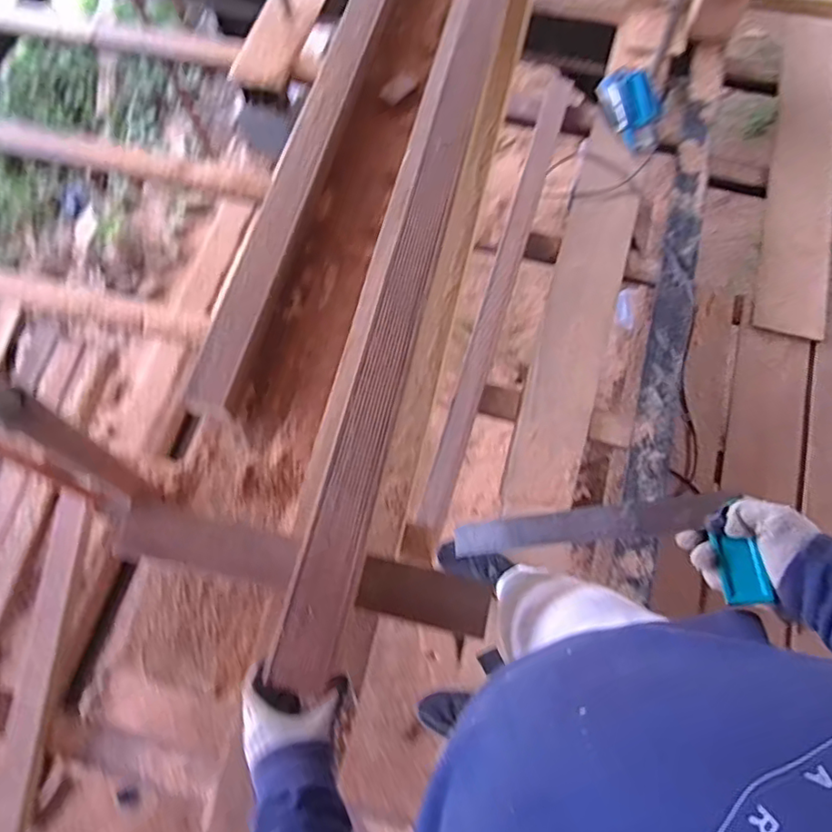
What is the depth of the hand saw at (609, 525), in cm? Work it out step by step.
Edges: (442, 546), (757, 546)
Actual size ≈ 33.4 cm
Apparent size = 757 − 442 = 315 px
Focal length ≈ 580 px
Distance from the camera = focal length × actual size ÷ apparent size = 580 × 33.4 ÷ 315 = 61.5 cm
